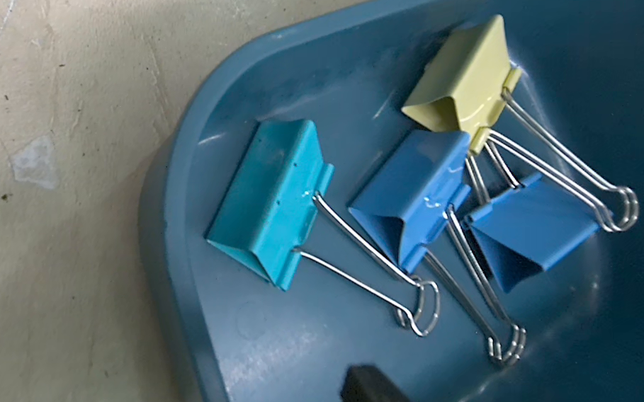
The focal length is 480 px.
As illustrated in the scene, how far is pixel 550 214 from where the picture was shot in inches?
9.93

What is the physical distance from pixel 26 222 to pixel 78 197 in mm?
18

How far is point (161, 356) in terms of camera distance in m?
0.157

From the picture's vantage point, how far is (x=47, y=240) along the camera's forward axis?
137mm

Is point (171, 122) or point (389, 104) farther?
point (389, 104)

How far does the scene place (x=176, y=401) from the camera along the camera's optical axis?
0.526ft

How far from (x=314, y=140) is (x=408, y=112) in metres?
0.055

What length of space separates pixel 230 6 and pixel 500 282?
163 millimetres

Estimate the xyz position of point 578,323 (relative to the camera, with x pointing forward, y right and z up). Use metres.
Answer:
(0.275, 0.108, -0.048)

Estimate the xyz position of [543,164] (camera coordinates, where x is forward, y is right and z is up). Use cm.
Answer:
(26.9, 9.8, 1.9)

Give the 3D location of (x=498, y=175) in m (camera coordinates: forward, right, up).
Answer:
(0.260, 0.077, 0.014)

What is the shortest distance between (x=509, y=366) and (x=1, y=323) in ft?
0.692

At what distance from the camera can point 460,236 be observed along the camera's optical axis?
0.785 ft

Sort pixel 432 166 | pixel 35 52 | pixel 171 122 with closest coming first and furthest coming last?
pixel 35 52
pixel 171 122
pixel 432 166

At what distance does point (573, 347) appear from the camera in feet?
0.879

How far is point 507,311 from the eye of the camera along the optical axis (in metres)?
0.255

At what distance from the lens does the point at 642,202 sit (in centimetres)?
27.2

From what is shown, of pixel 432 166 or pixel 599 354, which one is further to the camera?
pixel 599 354

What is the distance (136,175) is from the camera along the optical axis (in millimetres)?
154

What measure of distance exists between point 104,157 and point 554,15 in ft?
0.696

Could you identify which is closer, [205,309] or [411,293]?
[205,309]

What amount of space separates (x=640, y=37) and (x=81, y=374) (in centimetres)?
25.6

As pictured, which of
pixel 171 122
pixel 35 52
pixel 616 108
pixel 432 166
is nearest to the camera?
pixel 35 52
